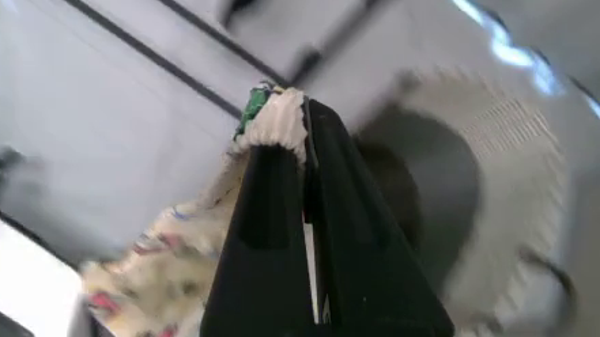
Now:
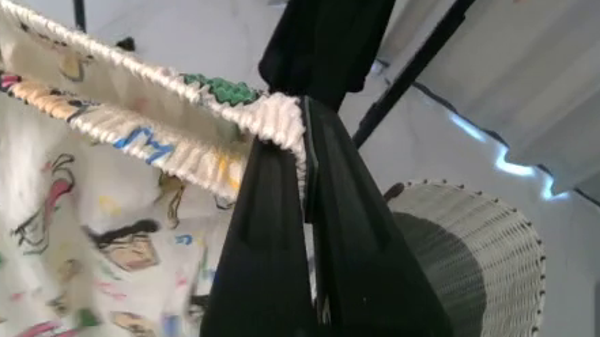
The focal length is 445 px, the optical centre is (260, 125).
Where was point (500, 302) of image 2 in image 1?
[499, 205]
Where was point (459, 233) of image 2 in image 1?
[464, 131]
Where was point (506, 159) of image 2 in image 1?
[503, 43]
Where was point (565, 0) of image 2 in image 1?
out of view
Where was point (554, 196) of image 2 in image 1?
[546, 83]
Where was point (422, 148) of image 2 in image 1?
[416, 30]
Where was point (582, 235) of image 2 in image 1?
[569, 127]
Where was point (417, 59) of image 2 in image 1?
out of view
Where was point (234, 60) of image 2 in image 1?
out of view
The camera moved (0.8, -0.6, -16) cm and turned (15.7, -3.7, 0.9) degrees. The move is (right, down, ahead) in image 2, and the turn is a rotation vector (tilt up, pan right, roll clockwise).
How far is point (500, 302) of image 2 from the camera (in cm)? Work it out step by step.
Same point in image 1: (499, 205)
Lens distortion: small
Without the rotation = (499, 205) rotated by (-15.7, 3.7, -0.9) degrees = (565, 343)
Disparity in x = 565 - 500 = 65 px
Pixels from centre = 565 - 260 = 305 px
Depth = (focal length × move right - pixels from centre × move ahead) / disparity = (445 × 0.8 - 305 × (-16)) / 65 = (356 - (-4880)) / 65 = 5236 / 65 = 80.6 cm
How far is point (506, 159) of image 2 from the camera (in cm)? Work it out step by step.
Same point in image 1: (503, 43)
Lens distortion: small
Without the rotation = (503, 43) rotated by (-15.7, 3.7, -0.9) degrees = (538, 161)
Disparity in x = 538 - 506 = 32 px
Pixels from centre = 538 - 260 = 278 px
Depth = (focal length × move right - pixels from centre × move ahead) / disparity = (445 × 0.8 - 278 × (-16)) / 32 = (356 - (-4448)) / 32 = 4804 / 32 = 150.1 cm
